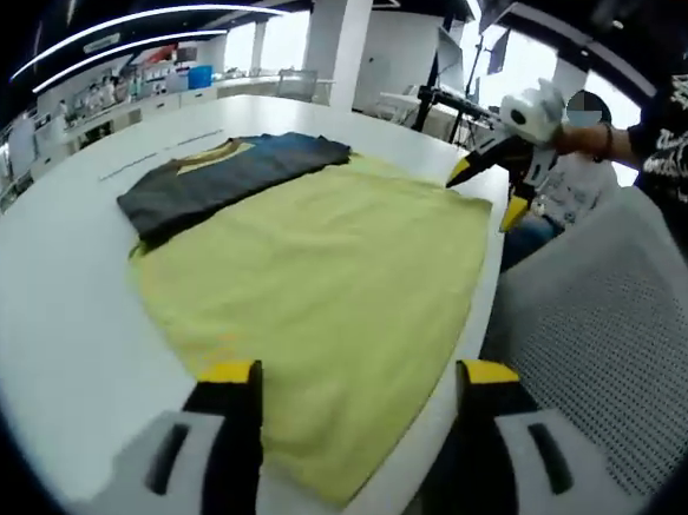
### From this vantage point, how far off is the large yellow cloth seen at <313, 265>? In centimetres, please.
19.2 cm

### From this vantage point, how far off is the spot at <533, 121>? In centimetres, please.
19.2 cm

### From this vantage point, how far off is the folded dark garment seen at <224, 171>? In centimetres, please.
29.3 cm

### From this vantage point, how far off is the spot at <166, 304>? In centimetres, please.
14.4 cm

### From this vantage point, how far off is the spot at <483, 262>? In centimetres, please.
22.6 cm

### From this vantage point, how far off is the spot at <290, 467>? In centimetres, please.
8.8 cm

